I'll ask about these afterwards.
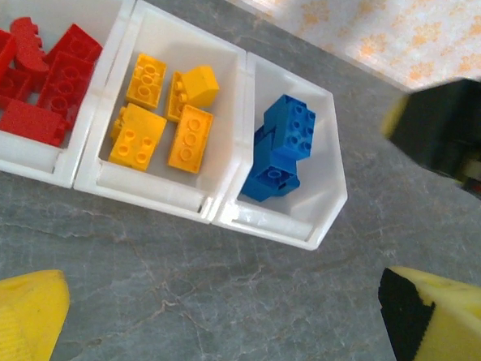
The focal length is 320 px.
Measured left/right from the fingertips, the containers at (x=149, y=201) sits 6.0 cm left.
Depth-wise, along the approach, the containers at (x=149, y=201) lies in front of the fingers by 15.6 cm.
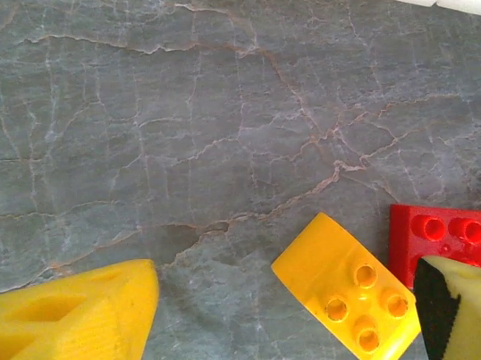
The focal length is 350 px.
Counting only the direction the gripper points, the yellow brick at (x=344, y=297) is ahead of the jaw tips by 2.4 cm.
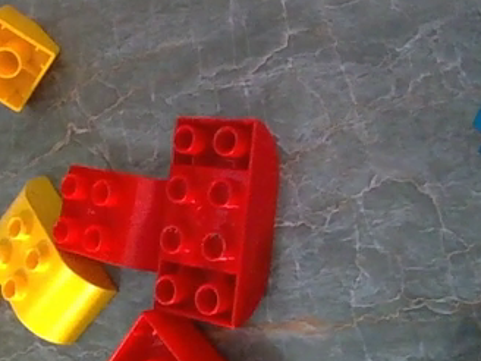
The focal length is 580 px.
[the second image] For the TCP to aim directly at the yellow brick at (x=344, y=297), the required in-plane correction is 2.4 cm right and 3.6 cm down.
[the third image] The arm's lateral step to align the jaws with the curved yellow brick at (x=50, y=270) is 7.3 cm left.
